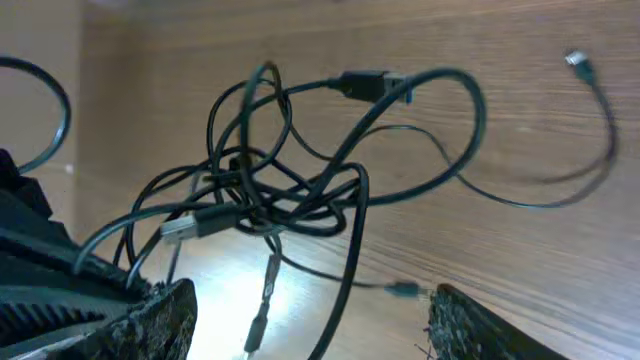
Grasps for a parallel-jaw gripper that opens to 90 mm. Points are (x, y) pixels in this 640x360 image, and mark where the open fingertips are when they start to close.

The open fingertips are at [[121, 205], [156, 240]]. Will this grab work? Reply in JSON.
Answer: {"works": false, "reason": "off_balance"}

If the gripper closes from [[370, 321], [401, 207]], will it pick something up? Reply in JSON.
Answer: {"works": false, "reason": "misses"}

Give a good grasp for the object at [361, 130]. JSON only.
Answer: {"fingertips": [[157, 257], [164, 100]]}

